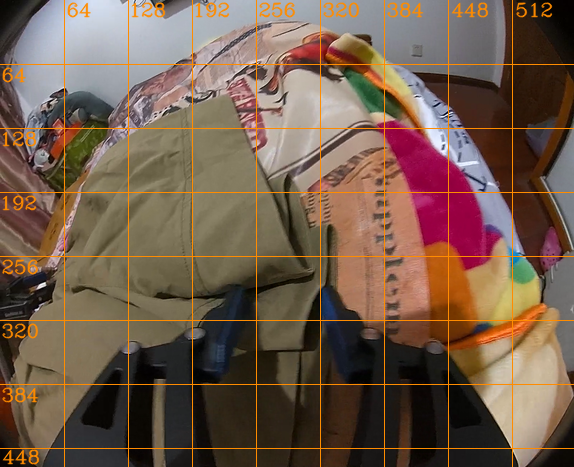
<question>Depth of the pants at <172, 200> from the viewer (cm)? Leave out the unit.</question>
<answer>16</answer>
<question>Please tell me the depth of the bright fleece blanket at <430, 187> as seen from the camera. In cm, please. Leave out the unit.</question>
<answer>12</answer>
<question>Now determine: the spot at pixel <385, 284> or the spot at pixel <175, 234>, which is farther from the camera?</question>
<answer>spot at pixel <175, 234></answer>
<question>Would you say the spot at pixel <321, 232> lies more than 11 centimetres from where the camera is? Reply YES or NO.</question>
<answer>YES</answer>
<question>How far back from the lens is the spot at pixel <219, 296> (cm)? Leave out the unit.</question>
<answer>13</answer>
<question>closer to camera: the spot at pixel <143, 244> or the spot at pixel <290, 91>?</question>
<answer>spot at pixel <143, 244></answer>
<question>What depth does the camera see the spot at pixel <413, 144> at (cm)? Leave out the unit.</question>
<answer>15</answer>
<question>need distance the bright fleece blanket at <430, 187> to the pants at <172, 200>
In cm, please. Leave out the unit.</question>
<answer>19</answer>
